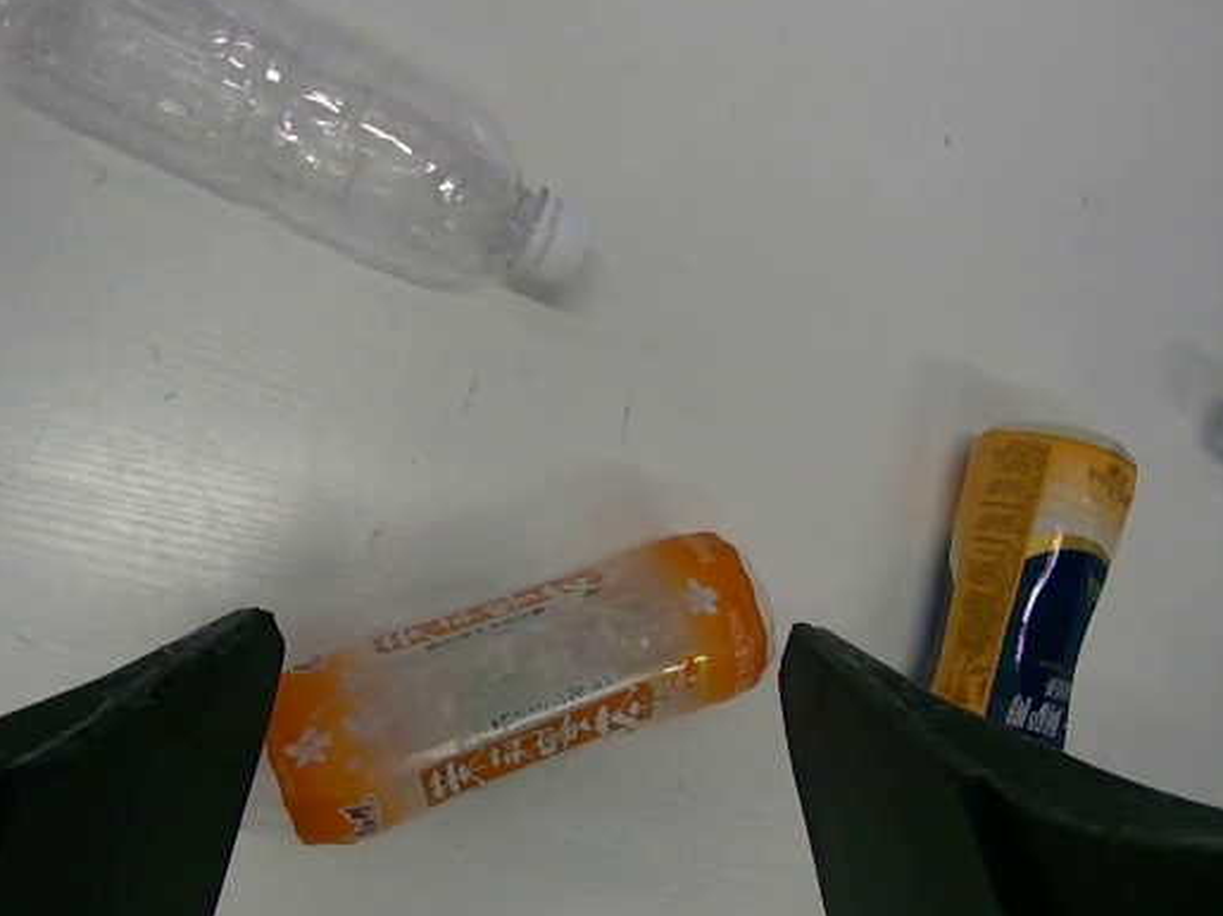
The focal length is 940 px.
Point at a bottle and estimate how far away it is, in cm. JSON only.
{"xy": [153, 51], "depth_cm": 30.4}
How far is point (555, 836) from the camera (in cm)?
36.7
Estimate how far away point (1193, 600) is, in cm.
45.4
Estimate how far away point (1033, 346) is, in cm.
43.1
